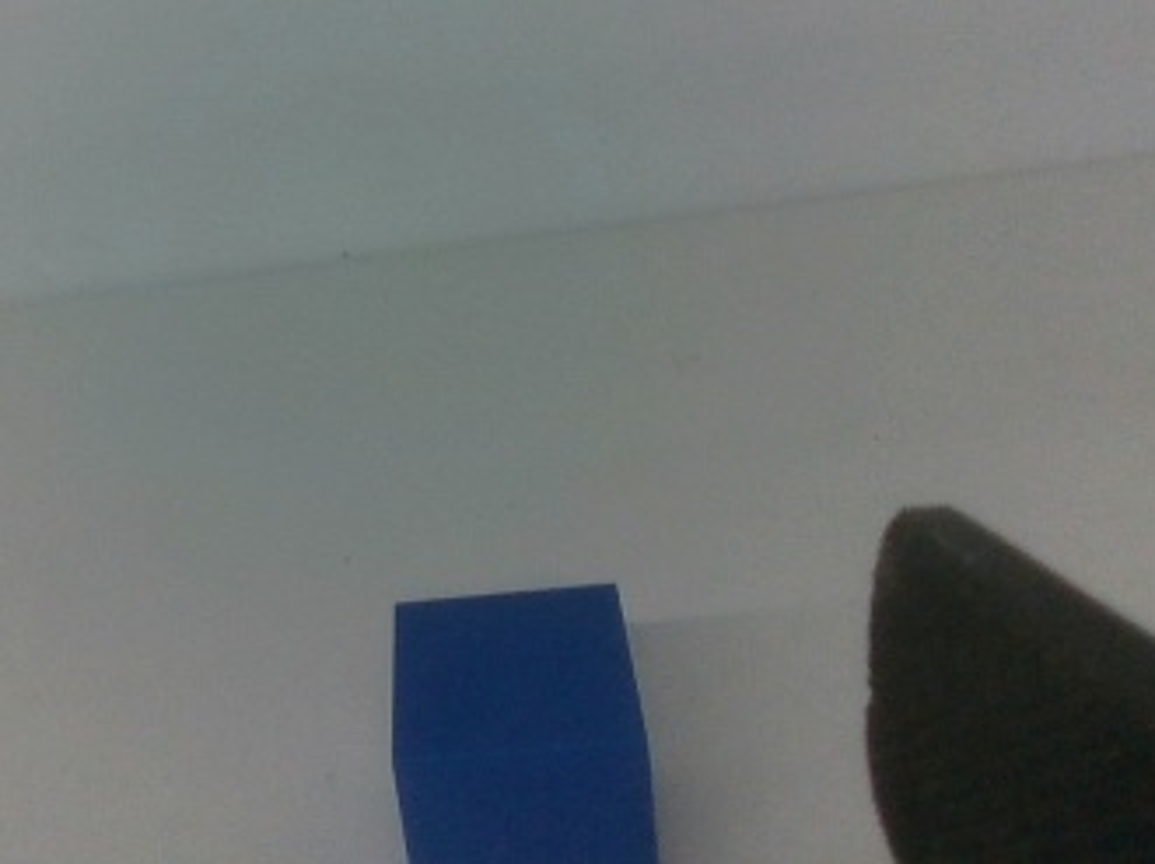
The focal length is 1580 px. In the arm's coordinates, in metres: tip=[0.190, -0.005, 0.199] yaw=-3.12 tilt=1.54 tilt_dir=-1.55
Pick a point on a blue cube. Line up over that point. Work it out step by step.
Blue cube: pixel (519, 725)
Where the gripper would land: below the image
Offset right in the image ~ 0.014 m
Offset up in the image ~ 0.152 m
Image right, in the arm's axes = (cos(yaw), sin(yaw)) = (cos(-3.12), sin(-3.12)) = (-1.000, -0.022)
Image up, in the arm's axes = (-sin(yaw), cos(yaw)) = (0.022, -1.000)
Move = offset right * image right + offset up * image up = 0.014 * (-1.000, -0.022) + 0.152 * (0.022, -1.000) = (-0.011, -0.152) m
New position = tip + move = (0.190, -0.005) + (-0.011, -0.152) = (0.179, -0.157) m
Length of the move = sqrt((-0.011)**2 + (-0.152)**2) = 0.152 m
Lined up before moving (within 0.02 m)? 0.152 >= 0.02, so no
